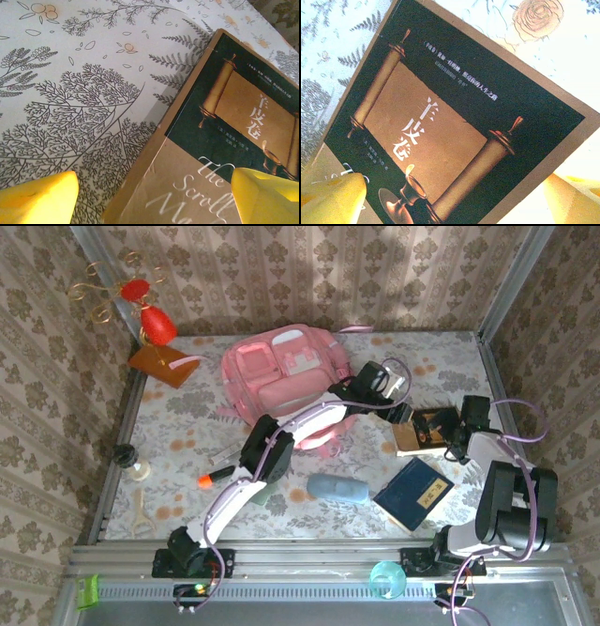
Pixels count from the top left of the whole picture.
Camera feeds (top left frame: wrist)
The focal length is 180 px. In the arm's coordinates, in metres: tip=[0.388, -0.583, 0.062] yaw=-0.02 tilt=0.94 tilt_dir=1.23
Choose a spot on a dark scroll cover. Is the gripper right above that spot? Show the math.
Dark scroll cover: pixel (243, 116)
Where the gripper would land: (141, 181)
Gap right in the picture ≈ 0.091 m
Gap up in the picture ≈ 0.053 m
Picture right, in the arm's axes = (cos(yaw), sin(yaw)) = (cos(-0.02), sin(-0.02)) = (1.000, -0.020)
Picture up, in the arm's axes = (-sin(yaw), cos(yaw)) = (0.020, 1.000)
Move = gap right × picture right + gap up × picture up = 0.091 × (1.000, -0.020) + 0.053 × (0.020, 1.000) = (0.092, 0.051) m
Goal = tip + move = (0.388, -0.583) + (0.092, 0.051) = (0.480, -0.532) m
Distance to move = √(0.092² + 0.051²) = 0.105 m
Lined up (within 0.02 m)? 0.105 ≥ 0.02, so no
